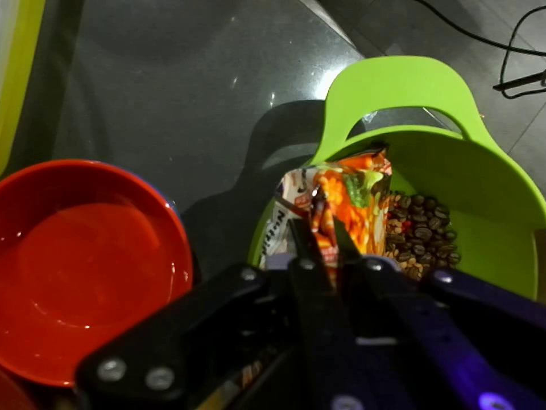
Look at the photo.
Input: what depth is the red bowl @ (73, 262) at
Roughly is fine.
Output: 29 cm
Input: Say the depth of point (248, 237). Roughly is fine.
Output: 31 cm
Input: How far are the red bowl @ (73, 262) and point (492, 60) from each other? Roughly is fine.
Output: 139 cm
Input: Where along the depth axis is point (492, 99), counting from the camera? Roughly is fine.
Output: 132 cm
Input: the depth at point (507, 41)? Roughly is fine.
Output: 132 cm
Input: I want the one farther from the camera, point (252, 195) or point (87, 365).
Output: Point (252, 195)
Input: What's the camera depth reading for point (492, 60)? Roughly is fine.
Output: 131 cm
